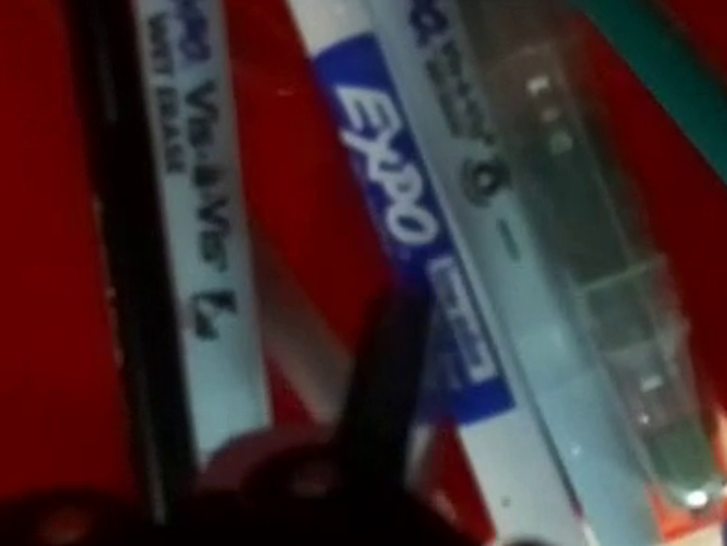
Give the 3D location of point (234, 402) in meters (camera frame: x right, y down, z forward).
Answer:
(-0.014, 0.015, 0.161)

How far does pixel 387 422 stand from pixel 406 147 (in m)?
0.040

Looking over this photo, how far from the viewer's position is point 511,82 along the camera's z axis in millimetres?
154

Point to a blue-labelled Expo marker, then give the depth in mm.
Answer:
(409, 195), 156 mm

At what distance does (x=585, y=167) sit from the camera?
0.505 ft

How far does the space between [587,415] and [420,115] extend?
0.040m

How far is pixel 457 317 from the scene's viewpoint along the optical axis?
0.157 metres

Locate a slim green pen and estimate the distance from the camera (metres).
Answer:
(648,28), 0.141 metres

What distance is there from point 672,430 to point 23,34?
0.348 ft

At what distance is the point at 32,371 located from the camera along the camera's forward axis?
0.190 meters

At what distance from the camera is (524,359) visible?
0.157 metres

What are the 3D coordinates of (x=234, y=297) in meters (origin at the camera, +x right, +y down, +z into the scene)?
(-0.015, 0.003, 0.162)

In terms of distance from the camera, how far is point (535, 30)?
15.4 cm

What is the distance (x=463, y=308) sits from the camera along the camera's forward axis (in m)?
0.157

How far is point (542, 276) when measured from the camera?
0.155 metres
